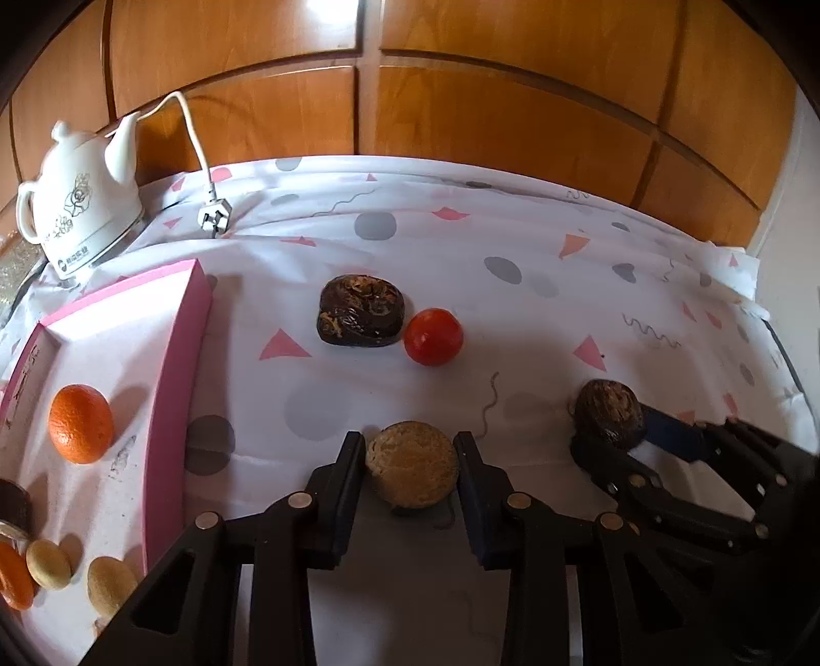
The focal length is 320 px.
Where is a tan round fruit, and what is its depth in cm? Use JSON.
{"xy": [411, 459], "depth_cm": 9.7}
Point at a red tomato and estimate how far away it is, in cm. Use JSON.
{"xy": [434, 336], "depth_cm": 14.6}
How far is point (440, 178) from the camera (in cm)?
31.1
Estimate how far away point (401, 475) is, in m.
0.095
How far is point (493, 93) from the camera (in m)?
0.244
